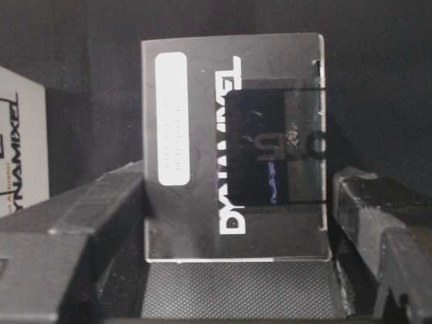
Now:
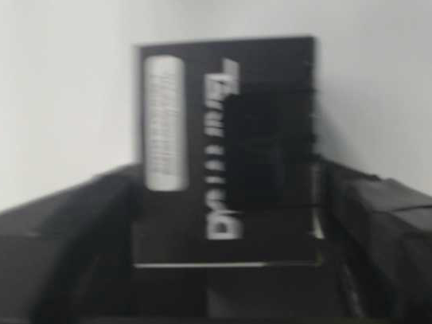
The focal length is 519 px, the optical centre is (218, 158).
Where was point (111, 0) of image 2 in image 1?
out of view
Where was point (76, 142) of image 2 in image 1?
out of view
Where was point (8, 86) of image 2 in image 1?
out of view
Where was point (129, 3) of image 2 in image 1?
out of view
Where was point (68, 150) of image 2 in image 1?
out of view
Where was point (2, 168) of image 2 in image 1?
out of view
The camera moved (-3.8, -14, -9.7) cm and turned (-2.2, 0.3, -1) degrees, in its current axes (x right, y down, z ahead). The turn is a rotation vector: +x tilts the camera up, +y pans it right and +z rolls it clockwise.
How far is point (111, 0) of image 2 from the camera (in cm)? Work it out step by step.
In image 1: out of view, so can't triangulate
Estimated depth ≈ 19.1 cm
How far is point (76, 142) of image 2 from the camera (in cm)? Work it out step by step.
In image 1: out of view, so can't triangulate
Estimated depth ≈ 19.3 cm
